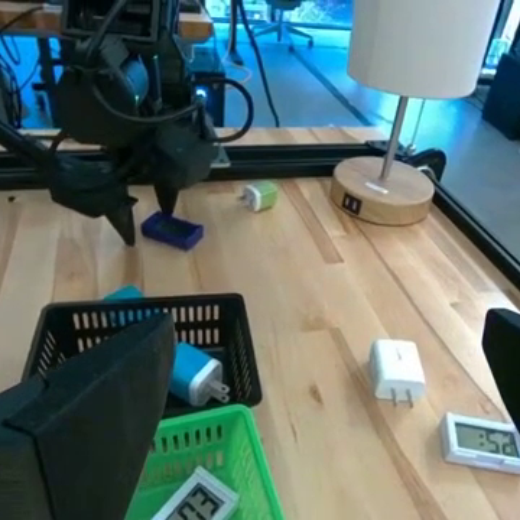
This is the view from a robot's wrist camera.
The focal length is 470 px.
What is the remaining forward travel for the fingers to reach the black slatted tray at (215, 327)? 25.9cm
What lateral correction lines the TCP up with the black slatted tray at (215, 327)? Left: 8.1cm
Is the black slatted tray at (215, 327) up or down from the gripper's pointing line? Down
